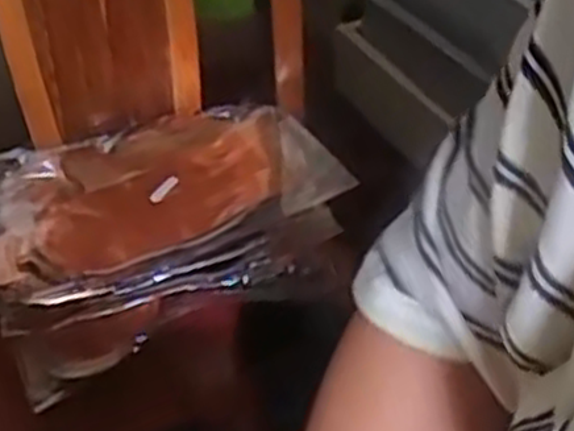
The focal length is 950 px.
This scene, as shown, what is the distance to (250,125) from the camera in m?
0.97

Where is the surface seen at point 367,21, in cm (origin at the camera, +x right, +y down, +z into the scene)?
(16.1, -38.5, 188.5)

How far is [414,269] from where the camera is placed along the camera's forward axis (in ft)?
1.30

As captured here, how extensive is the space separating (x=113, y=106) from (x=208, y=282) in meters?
0.37

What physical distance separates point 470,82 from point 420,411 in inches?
69.18

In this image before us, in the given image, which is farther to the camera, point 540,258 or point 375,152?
point 375,152

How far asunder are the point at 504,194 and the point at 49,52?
0.75 metres

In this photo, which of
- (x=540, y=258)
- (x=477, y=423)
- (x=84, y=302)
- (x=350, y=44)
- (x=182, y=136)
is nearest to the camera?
(x=540, y=258)

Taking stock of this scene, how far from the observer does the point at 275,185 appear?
874mm

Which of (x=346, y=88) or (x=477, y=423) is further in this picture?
(x=346, y=88)

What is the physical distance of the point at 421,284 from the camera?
39.3 centimetres

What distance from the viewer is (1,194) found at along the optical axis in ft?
3.07

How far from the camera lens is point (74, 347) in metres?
0.80

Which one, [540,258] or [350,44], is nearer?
[540,258]

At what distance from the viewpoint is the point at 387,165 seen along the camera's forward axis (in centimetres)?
196.3

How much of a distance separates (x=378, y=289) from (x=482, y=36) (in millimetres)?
1788

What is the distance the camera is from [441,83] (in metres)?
2.05

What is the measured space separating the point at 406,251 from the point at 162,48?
727 mm

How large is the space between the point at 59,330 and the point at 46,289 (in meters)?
0.04

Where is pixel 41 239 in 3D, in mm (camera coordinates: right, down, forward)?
(-221, 21, 861)

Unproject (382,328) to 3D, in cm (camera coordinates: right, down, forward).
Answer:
(4.1, 4.9, 40.8)

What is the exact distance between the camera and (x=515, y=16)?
2135mm

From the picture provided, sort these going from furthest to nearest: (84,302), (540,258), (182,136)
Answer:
1. (182,136)
2. (84,302)
3. (540,258)
